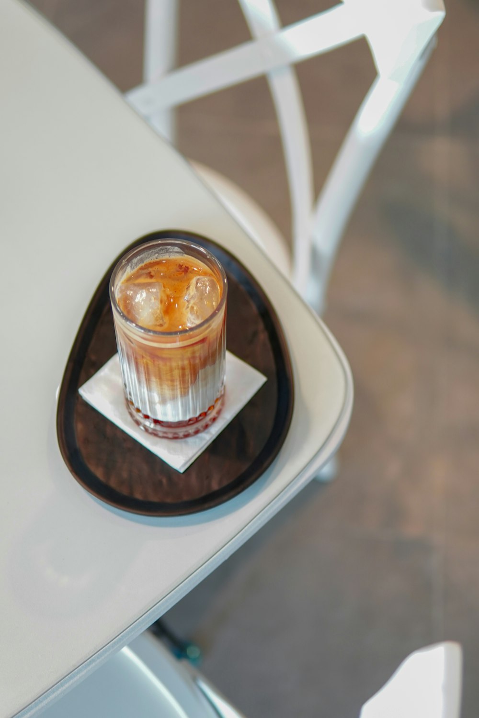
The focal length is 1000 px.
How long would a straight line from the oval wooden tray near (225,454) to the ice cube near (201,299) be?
About 12.4cm
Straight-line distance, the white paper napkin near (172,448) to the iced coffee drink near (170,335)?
About 11.7cm
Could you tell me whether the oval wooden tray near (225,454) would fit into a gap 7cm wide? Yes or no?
No
